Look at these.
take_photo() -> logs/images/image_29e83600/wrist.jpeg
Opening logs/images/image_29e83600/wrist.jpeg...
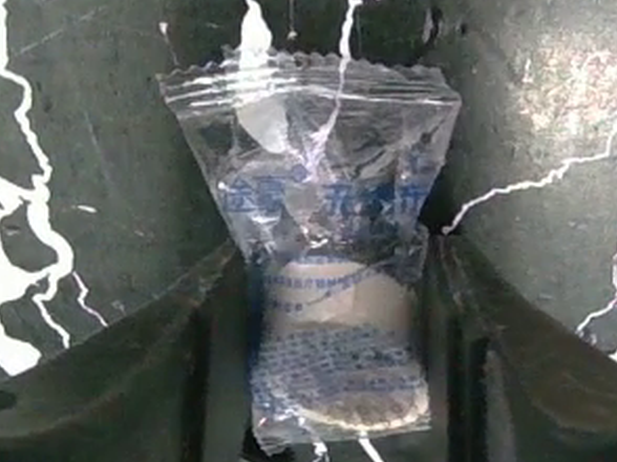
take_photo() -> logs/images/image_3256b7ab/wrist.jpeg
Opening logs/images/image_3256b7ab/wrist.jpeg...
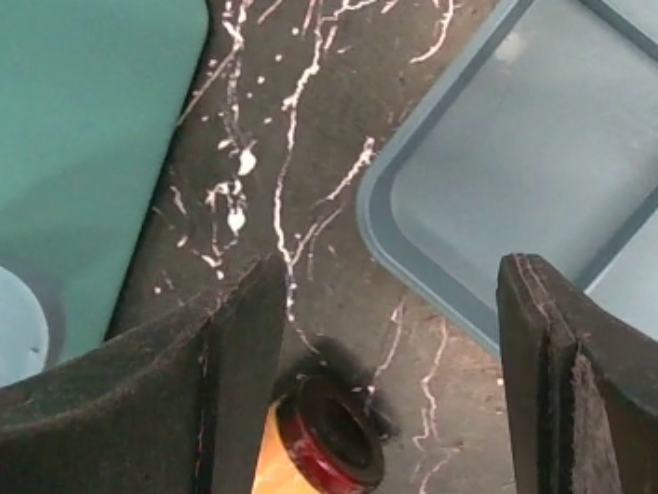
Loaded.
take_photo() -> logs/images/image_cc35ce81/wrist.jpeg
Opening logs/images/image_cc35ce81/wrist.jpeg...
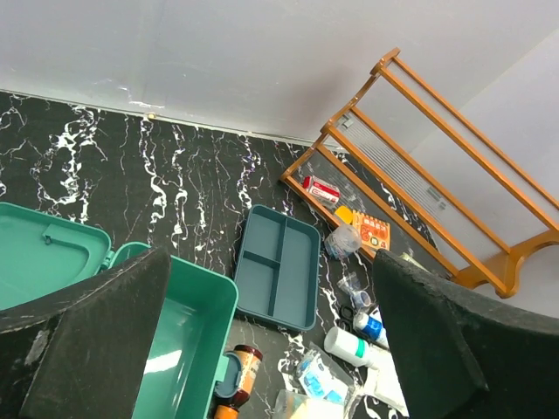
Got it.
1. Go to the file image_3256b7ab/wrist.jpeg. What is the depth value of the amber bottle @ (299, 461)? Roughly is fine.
Around 9 inches
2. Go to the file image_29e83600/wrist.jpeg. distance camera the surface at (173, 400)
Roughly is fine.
Around 3 inches
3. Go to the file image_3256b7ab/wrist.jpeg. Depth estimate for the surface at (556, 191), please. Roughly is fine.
Around 10 inches
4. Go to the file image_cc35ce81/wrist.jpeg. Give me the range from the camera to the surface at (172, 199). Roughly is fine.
Around 24 inches
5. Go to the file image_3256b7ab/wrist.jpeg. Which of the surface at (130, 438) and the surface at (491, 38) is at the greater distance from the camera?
The surface at (491, 38)
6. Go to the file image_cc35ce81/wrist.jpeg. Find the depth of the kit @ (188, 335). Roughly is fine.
Around 20 inches
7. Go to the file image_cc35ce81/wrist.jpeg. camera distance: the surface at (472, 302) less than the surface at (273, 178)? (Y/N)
Y
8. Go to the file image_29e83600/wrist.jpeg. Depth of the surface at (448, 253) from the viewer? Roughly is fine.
Around 5 inches
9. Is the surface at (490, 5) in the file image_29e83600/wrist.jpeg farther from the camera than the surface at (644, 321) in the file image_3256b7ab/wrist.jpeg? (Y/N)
N
